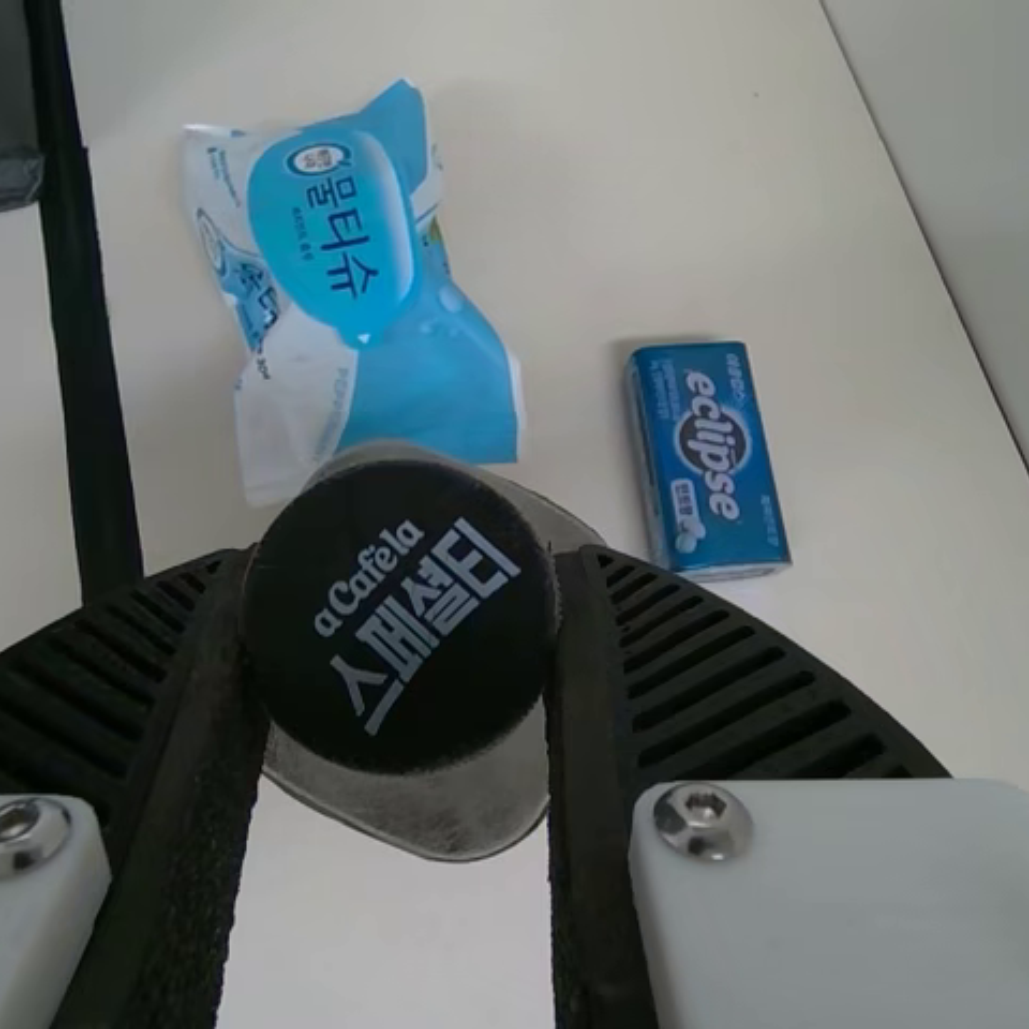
The object referred to as the small blue box is roughly 3.1 in long.
The span of the small blue box from edge to edge is 1.6 in.
The blue-white packet at (314, 215) lies at a distance from the black strip at (95, 434) of about 4.4 in.
